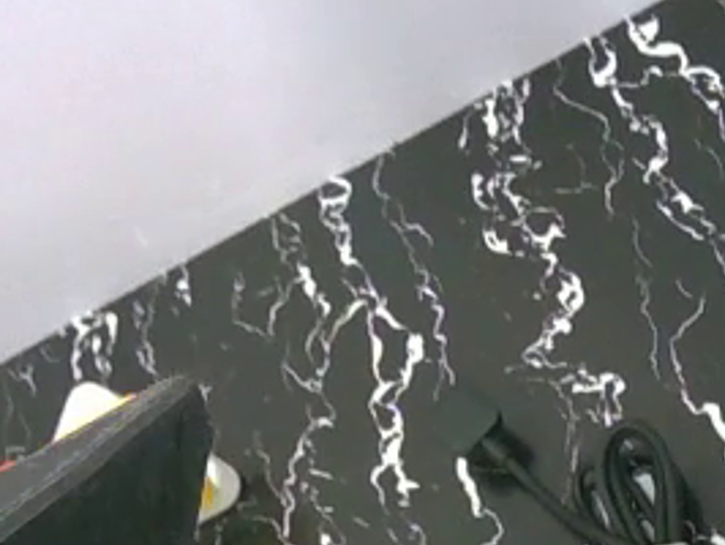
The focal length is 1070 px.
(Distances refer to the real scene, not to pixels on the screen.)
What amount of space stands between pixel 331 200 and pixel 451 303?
0.155 m

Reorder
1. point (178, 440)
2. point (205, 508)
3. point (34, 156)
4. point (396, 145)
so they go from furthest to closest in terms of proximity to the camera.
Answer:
point (396, 145) → point (34, 156) → point (205, 508) → point (178, 440)

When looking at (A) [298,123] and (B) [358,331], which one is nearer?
(B) [358,331]

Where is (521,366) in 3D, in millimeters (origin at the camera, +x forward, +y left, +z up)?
(636, -96, -57)

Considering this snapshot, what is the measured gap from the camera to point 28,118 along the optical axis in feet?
2.401

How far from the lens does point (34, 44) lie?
2.271 feet

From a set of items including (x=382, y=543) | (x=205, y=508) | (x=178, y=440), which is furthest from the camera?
(x=205, y=508)

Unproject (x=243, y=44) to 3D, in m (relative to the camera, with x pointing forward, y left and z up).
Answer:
(0.723, 0.076, 0.150)

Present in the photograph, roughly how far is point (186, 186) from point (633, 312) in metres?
0.347

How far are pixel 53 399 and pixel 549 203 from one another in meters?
0.395

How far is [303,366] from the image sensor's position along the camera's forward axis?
0.722 m

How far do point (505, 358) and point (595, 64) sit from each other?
242mm

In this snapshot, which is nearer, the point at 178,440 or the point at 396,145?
the point at 178,440

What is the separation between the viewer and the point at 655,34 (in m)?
0.740

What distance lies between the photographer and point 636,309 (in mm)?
618

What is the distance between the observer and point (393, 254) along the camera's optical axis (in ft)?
2.428

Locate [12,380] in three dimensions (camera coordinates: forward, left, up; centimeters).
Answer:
(86.1, 26.2, -8.2)

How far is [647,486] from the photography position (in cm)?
54.8

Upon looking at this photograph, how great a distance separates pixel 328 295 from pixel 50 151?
208 millimetres

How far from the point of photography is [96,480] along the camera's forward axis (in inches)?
4.54

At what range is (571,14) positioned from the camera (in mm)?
755

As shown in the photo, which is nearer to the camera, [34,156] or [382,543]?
[382,543]

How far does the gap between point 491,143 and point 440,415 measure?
0.705 ft
